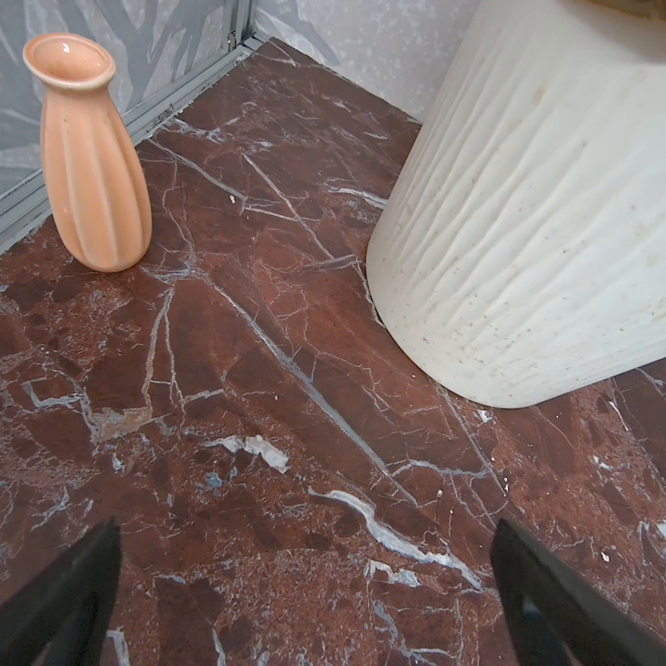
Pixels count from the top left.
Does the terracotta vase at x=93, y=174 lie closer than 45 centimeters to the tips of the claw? yes
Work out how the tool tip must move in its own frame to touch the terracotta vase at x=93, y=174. 11.3 centimeters left, 6.8 centimeters up and 16.0 centimeters forward
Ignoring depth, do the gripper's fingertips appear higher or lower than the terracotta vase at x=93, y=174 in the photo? lower
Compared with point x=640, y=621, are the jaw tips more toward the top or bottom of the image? top
